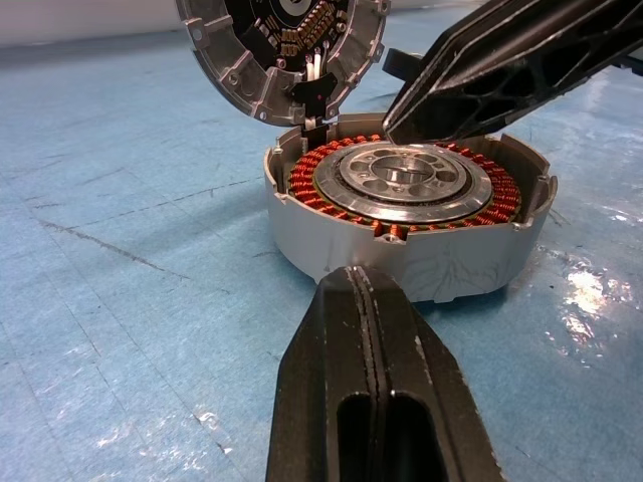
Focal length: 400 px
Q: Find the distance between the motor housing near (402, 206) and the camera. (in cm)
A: Close to 11.9 cm.
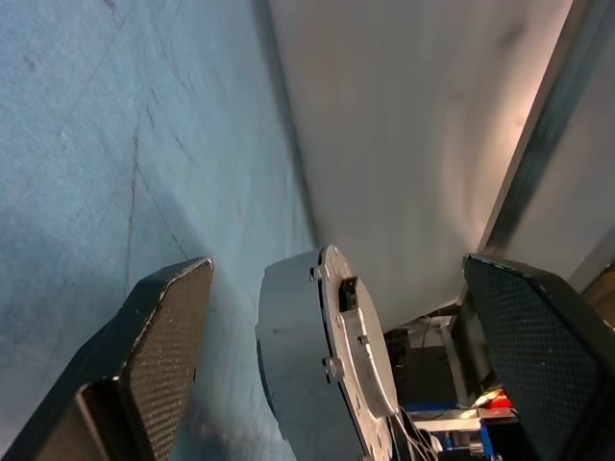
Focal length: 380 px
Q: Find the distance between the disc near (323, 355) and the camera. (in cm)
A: Close to 13.4 cm.
